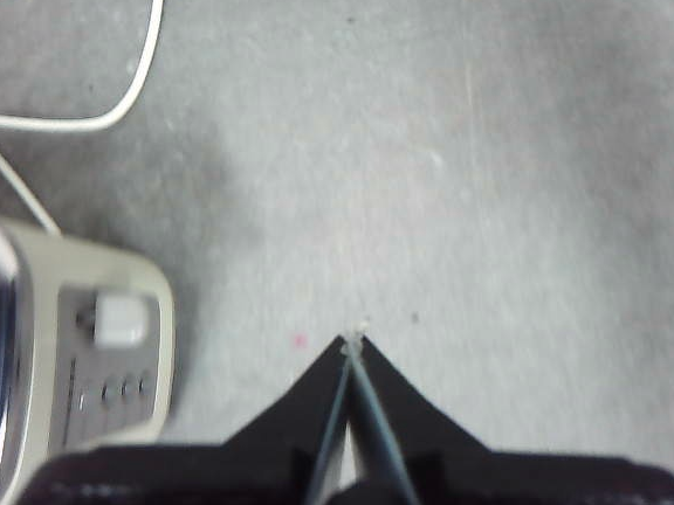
What distance is there between the pale lever near (121, 319) and the surface at (538, 149)? A rough figure will do. -> 31 cm
What's the distance from my viewpoint to the pale lever near (121, 319)? A rough figure will do. -> 27 cm
Give the depth of the surface at (442, 315) relative to the camera. A rough figure will do. -> 39 cm
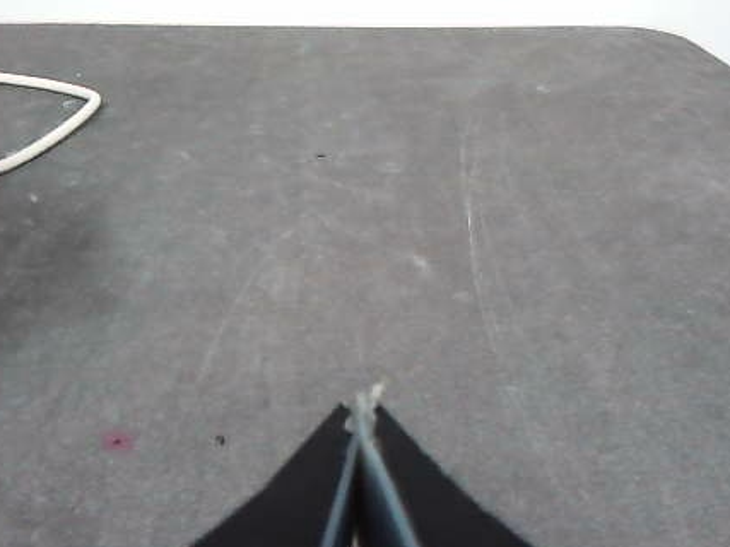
What distance is there between the surface at (674, 21) and the surface at (568, 477)? A rough figure will do. -> 62 cm
What's the distance from my viewpoint to the surface at (154, 144)? A rough figure will do. -> 49 cm
Give the depth of the surface at (600, 542) relative to the camera. A rough figure will do. -> 26 cm
